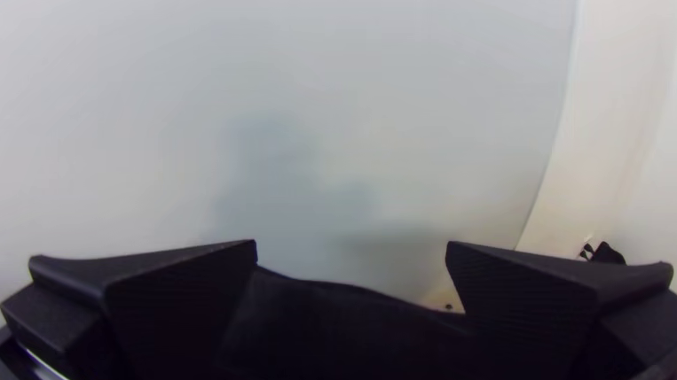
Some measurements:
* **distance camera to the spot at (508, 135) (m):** 0.39
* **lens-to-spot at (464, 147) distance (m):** 0.37
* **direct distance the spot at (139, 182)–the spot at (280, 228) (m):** 0.16
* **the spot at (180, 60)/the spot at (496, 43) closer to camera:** spot at (180, 60)
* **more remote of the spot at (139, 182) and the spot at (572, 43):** spot at (572, 43)
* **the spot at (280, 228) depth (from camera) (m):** 0.34
